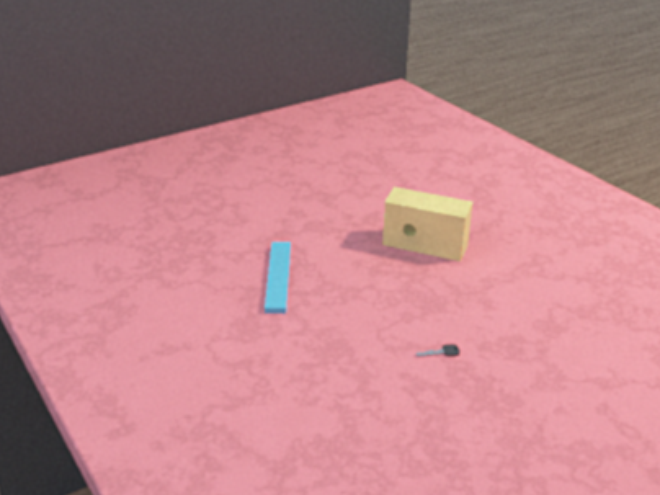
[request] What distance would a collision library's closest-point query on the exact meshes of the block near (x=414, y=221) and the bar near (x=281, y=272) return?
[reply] 12.7 cm
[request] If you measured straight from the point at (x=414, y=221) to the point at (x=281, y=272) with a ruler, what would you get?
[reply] 19.1 cm
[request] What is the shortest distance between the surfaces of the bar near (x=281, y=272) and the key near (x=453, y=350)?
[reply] 16.7 cm
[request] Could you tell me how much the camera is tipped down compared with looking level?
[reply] 33°
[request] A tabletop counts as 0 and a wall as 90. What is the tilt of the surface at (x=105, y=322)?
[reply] 0°
